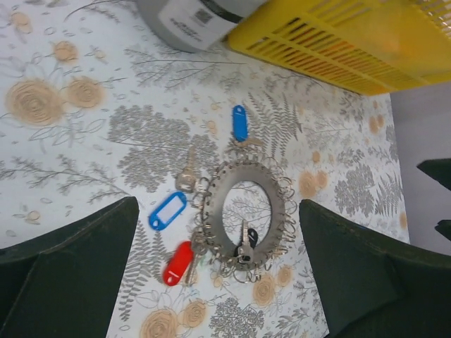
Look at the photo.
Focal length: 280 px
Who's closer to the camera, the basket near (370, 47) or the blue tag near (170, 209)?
The blue tag sits closer.
